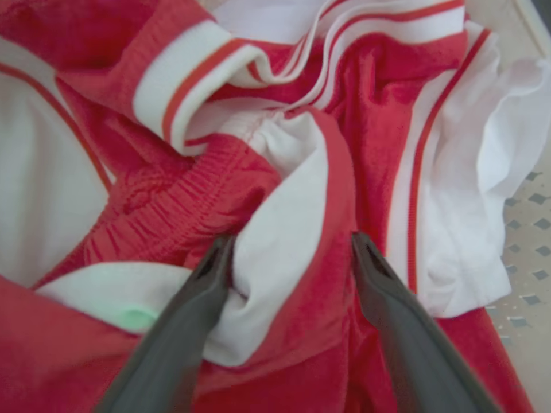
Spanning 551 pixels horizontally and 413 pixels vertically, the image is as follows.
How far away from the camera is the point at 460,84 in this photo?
130 millimetres

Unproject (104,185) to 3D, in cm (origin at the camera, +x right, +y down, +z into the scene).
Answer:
(-8.5, -1.0, 14.2)

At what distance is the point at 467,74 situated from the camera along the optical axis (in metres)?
0.130

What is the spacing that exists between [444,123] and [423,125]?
0.012 metres

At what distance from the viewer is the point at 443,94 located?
13.3 centimetres

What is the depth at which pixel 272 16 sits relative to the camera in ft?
0.470

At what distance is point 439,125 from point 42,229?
0.659ft

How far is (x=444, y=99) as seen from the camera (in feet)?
0.436

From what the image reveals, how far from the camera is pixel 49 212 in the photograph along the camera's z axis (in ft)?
0.464

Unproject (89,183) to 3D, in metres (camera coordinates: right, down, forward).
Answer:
(-0.094, -0.011, 0.144)

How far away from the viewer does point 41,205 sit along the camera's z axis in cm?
14.0

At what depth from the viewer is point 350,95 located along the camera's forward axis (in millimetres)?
132

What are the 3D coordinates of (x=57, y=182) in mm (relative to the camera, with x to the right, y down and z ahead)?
(-109, -12, 142)

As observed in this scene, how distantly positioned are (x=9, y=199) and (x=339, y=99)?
6.52 inches

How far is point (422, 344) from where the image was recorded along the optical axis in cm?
6.1
